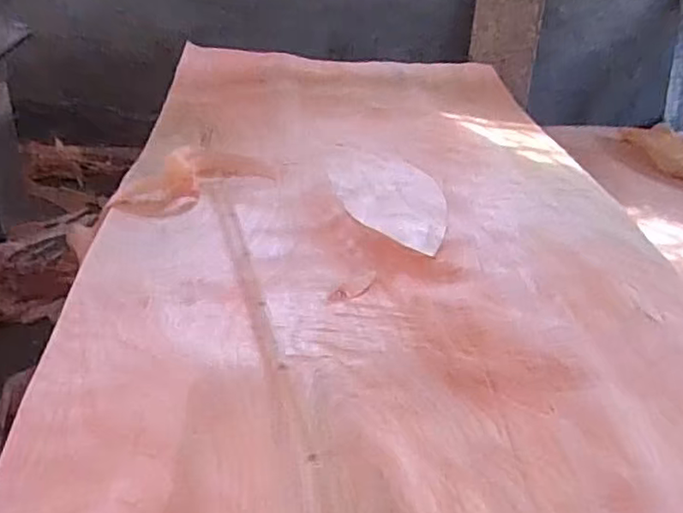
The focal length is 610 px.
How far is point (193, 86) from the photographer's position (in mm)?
2119

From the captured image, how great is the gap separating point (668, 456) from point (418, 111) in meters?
1.391

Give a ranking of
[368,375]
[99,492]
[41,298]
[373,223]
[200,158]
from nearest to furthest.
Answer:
[99,492]
[368,375]
[373,223]
[200,158]
[41,298]

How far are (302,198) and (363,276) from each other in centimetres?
35.4

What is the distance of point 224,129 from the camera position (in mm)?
1781

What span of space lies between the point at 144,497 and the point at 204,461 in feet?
0.282

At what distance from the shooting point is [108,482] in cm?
81.8

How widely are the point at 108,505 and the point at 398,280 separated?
0.625m

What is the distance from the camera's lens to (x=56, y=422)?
0.899 m

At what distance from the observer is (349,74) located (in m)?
2.289

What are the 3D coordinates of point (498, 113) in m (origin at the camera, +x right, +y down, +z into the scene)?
(0.585, -0.532, 2.226)

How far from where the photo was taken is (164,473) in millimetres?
833

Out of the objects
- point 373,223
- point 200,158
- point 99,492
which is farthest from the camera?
point 200,158

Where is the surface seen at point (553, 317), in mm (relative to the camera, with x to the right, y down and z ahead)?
(404, 117, 1133)

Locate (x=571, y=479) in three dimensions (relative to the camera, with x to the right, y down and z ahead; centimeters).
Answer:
(33.6, 32.5, 86.7)

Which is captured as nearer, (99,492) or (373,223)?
(99,492)

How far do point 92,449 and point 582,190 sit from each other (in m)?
1.341

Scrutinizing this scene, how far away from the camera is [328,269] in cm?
119.4

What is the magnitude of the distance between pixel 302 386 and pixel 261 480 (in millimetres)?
154

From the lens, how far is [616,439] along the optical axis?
92.2cm

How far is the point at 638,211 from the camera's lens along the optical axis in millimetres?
2174

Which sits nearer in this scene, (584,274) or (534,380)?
(534,380)
